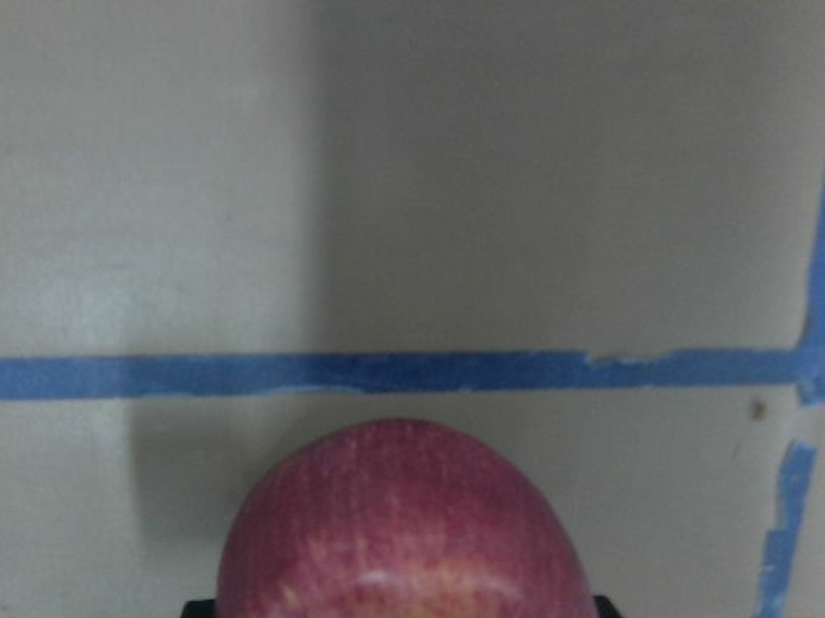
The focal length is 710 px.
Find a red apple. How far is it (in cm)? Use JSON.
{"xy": [404, 591], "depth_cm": 11.1}
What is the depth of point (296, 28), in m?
0.142
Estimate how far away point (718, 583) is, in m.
0.192
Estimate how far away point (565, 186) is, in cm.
16.0
